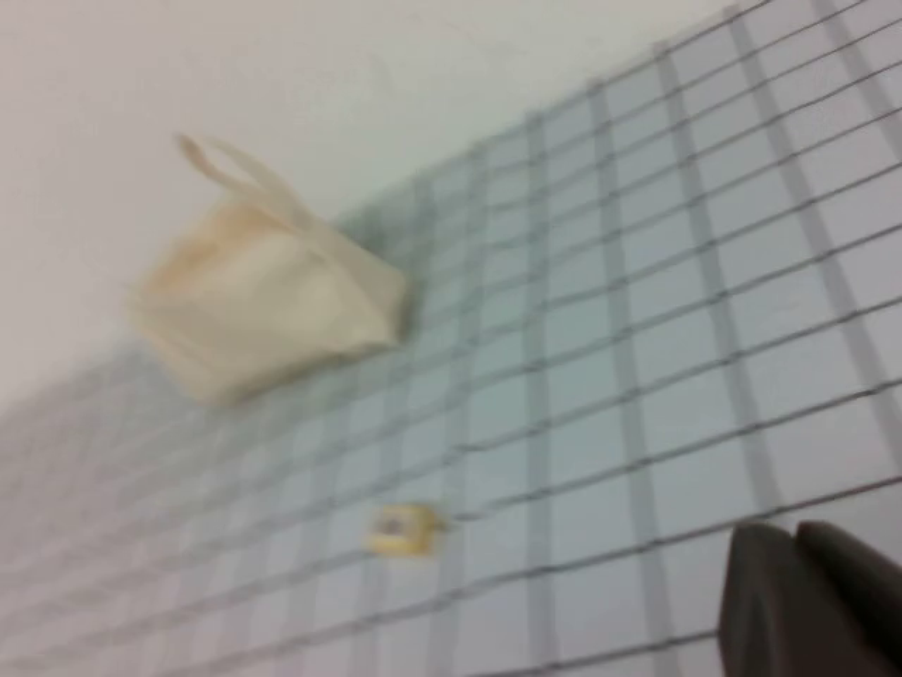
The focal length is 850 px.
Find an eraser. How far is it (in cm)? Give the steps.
Position in the image: (402, 531)
Endpoints: (406, 504), (406, 557)
Apparent size = 557 - 504 = 53 px
Physical size: about 2.7 cm
Depth = focal length * physical size / apparent size = 850 * 2.7 / 53 = 43.3 cm
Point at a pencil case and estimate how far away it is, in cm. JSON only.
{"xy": [269, 296], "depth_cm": 55.4}
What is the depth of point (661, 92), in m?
0.566
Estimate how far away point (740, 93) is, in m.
0.518
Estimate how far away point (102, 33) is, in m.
0.607
